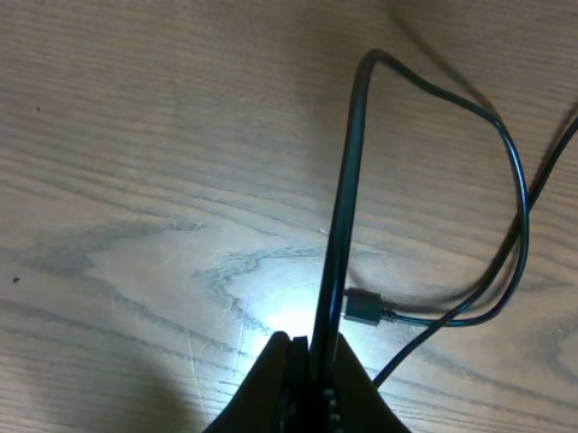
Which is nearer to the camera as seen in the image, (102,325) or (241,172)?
(241,172)

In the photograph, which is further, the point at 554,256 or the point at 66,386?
the point at 66,386

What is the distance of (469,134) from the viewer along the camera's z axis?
218mm

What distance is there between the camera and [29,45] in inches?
8.81

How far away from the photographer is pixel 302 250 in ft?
0.766

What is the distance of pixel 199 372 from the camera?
9.85 inches

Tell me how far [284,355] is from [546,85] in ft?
0.725

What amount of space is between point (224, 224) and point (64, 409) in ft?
0.543

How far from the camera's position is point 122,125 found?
0.228m

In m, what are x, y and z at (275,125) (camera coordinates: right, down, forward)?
(-0.008, -0.052, 0.223)

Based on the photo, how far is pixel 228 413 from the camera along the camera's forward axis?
0.193 ft

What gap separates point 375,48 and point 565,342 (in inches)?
8.39

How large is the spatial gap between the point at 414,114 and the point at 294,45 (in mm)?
78

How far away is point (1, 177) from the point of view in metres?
0.237

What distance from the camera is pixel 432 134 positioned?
0.718ft

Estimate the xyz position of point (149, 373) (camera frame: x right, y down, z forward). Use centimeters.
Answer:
(-8.8, 10.0, 25.2)

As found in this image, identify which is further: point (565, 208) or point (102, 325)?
point (102, 325)
